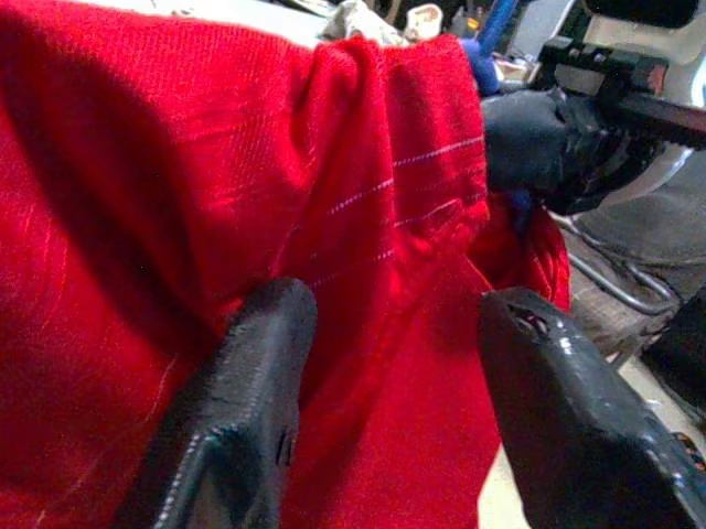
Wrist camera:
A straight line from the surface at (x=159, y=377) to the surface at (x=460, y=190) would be 78mm long.
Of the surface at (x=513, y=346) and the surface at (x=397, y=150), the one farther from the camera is the surface at (x=397, y=150).
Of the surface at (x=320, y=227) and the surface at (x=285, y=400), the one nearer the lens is the surface at (x=285, y=400).
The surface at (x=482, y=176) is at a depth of 108mm.
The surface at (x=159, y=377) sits 88mm from the camera.
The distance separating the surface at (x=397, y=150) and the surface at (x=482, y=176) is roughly 23mm.
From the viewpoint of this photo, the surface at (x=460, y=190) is 107mm away.
